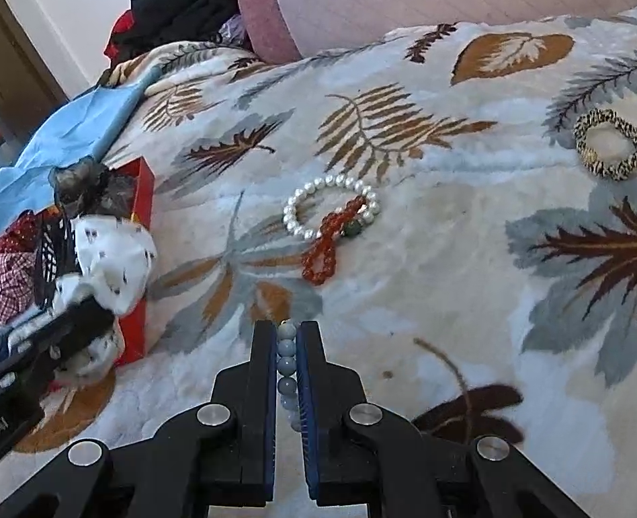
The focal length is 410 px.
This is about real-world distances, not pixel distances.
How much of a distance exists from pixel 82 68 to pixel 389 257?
4.489ft

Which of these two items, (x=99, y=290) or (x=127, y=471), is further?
(x=99, y=290)

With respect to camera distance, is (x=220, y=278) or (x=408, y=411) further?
(x=220, y=278)

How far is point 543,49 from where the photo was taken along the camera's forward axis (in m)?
0.346

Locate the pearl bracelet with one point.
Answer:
(330,206)

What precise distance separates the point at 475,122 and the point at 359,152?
101 millimetres

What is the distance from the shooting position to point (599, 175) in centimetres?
22.5

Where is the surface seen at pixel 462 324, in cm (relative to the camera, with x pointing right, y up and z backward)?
(7.4, -3.4, -20.2)

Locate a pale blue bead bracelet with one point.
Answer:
[287, 360]

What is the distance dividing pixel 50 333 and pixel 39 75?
1.322 m

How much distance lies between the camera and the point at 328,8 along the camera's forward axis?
1.729ft

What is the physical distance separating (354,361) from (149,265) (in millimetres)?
113

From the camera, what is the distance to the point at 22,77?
96.2 cm

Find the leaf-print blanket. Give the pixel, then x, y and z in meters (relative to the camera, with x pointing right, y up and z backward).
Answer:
[589, 334], at (0.133, -0.039, -0.169)

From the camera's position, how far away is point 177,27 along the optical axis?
0.684 meters

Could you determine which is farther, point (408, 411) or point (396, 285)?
point (396, 285)

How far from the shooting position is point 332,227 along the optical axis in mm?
276

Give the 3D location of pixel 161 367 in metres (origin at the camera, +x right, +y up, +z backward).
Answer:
(-0.099, -0.071, -0.246)

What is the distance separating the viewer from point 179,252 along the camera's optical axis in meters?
0.324

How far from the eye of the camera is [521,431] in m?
0.153
